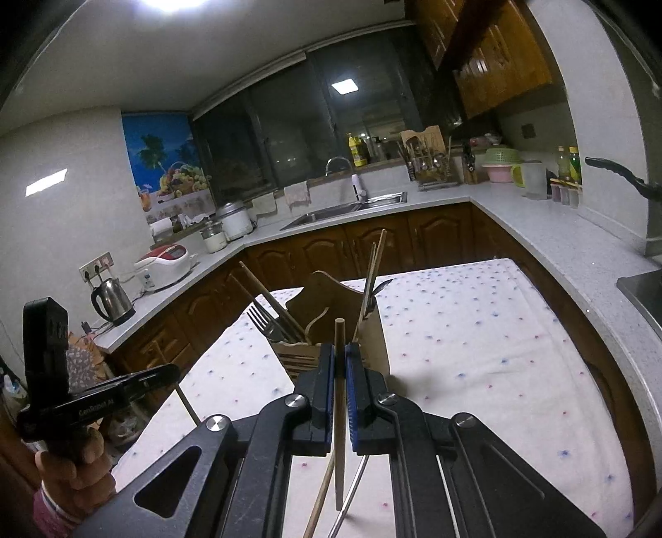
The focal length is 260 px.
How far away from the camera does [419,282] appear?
24.23 inches

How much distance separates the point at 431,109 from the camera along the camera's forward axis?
150.4cm

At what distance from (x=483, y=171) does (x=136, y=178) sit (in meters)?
2.533

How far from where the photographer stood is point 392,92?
1.535 m

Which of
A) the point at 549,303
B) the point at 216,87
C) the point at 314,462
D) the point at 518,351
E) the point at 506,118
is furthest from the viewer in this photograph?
the point at 216,87

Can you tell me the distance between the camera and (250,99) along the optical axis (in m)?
1.795

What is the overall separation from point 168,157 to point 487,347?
8.214ft

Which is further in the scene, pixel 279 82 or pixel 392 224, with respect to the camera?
pixel 279 82

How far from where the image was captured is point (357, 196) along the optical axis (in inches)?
67.11

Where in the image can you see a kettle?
(111, 300)

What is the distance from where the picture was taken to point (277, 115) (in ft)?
6.030

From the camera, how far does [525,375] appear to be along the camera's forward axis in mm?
270

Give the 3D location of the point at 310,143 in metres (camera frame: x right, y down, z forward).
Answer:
(-0.213, -1.167, 1.889)

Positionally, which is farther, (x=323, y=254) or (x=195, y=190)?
(x=195, y=190)

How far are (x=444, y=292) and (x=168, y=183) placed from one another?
223.3cm

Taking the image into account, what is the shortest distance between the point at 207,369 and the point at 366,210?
1161 millimetres

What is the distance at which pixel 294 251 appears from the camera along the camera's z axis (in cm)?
155.5

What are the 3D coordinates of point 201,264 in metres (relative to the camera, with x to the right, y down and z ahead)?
(-0.866, -0.125, 1.471)
